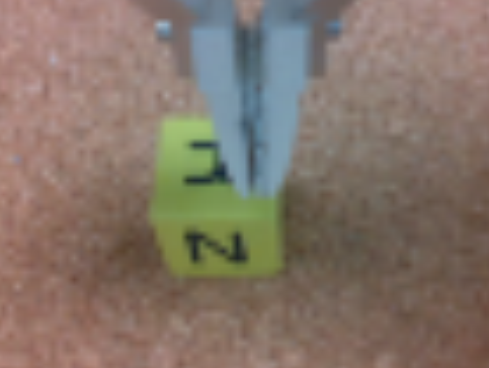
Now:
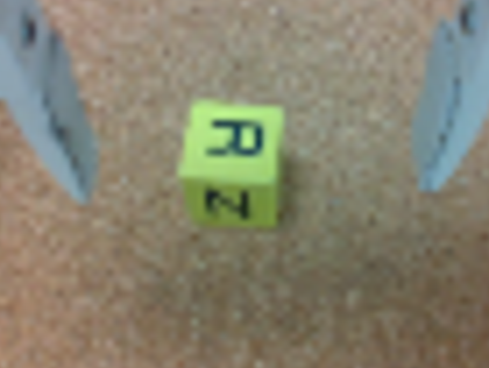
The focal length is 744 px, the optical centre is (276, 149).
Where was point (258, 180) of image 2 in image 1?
[253, 215]
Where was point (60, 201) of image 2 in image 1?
[5, 255]
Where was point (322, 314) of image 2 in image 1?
out of view
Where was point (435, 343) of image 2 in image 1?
out of view
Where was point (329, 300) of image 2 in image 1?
out of view
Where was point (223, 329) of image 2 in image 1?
out of view
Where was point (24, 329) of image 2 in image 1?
out of view
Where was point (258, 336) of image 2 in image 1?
out of view
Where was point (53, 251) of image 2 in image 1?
out of view
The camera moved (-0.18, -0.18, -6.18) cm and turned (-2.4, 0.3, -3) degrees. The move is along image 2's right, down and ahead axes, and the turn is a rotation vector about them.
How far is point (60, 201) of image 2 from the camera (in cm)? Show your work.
Match in image 1: (5, 255)
Lens distortion: small
With the camera's turn undone = (5, 255) rotated by (2.4, -0.3, 3) degrees = (-2, 209)
Parallax in x = -2 - 60 = -62 px
Pixels from centre = -2 - 276 = -278 px
Depth = (focal length * move right - pixels from centre * move ahead) / parallax = (744 * (-0.18) - (-278) * (-6.18)) / (-62) = (-133.92 - 1718.04) / (-62) = -1851.96 / (-62) = 29.9 cm
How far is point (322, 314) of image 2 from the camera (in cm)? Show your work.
Match in image 1: out of view, so can't triangulate
Depth by eye ~ 26.9 cm
